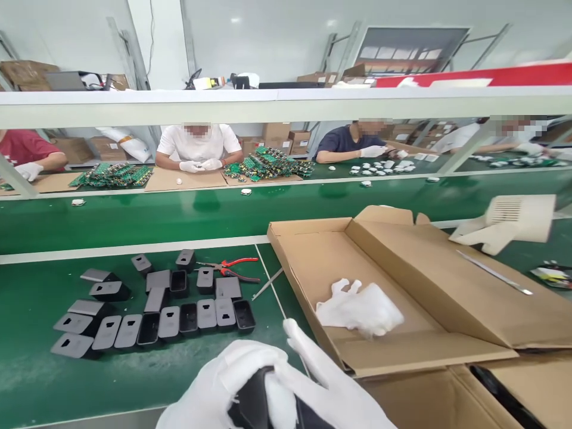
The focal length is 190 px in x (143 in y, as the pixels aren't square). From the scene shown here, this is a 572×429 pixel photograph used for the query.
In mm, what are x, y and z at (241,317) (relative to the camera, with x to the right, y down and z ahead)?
(-86, 273, 368)

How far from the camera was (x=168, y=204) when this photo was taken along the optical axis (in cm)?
98.5

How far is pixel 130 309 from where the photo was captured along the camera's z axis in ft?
1.019

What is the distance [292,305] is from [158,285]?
0.937 ft

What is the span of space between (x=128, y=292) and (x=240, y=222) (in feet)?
3.686

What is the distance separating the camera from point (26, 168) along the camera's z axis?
55.0 centimetres

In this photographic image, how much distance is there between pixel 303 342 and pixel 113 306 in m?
0.381

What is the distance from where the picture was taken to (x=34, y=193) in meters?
0.520

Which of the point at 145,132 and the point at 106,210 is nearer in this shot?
the point at 106,210

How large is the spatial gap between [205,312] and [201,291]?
0.073m

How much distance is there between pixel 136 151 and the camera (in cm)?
233.4

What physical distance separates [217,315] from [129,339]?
0.146 meters

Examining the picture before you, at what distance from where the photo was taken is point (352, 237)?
635 mm

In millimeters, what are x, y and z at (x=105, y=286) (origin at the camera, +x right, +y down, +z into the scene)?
(-353, 195, 291)

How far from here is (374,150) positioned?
1325mm

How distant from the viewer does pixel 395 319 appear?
398 mm

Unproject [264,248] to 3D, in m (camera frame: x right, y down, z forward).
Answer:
(-0.062, 0.129, 0.550)

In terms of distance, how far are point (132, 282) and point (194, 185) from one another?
2.022 ft

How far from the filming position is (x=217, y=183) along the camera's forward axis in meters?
0.855
